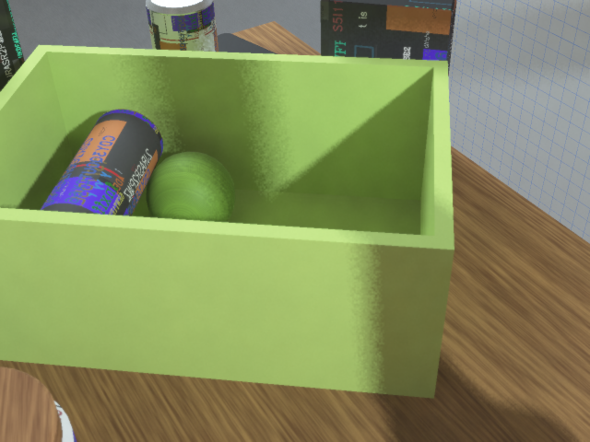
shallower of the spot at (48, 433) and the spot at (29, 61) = spot at (48, 433)
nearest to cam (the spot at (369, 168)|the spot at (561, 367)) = spot at (561, 367)
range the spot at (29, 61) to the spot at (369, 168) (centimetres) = 26.2
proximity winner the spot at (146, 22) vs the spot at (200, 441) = spot at (200, 441)
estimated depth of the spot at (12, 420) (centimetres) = 34.9
